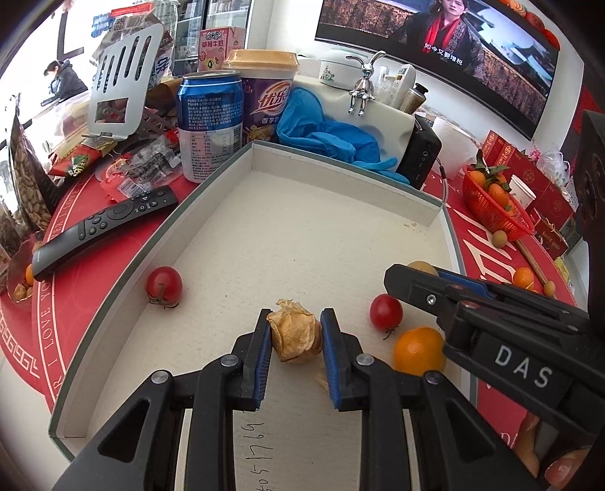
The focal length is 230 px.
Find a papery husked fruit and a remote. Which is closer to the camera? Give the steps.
Papery husked fruit: at (295, 335), depth ≈ 10.2 cm
Remote: at (102, 227), depth ≈ 14.1 cm
Depths: 10.2 < 14.1
Closer: papery husked fruit
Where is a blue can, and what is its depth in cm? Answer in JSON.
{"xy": [210, 125], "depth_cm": 16.7}
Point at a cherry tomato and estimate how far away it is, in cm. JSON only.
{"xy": [386, 311], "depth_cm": 13.0}
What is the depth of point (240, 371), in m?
0.076
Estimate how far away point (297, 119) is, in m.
0.228
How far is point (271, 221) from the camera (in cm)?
19.1
